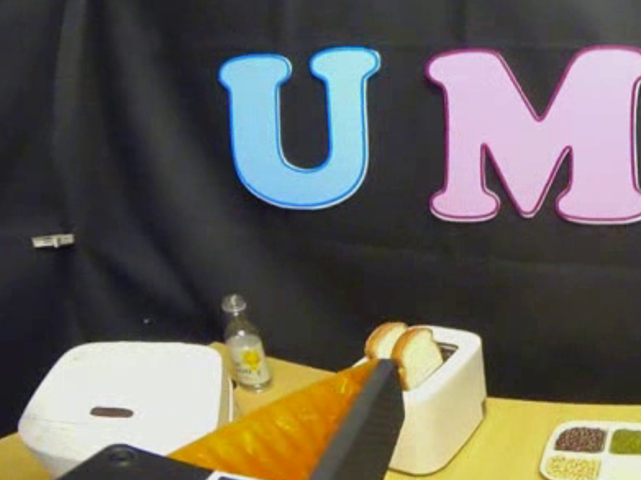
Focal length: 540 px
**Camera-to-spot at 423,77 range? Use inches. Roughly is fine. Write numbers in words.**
thirty-two inches

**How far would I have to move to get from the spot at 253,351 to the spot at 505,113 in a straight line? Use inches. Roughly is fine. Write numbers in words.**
twenty-four inches

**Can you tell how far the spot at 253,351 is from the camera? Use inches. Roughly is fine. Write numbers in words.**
thirty-five inches

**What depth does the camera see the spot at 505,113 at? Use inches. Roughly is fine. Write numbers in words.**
twenty-nine inches

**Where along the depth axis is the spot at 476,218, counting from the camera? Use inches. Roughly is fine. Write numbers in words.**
thirty-two inches

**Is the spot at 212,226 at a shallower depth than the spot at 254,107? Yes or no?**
no

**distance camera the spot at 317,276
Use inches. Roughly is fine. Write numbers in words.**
forty inches

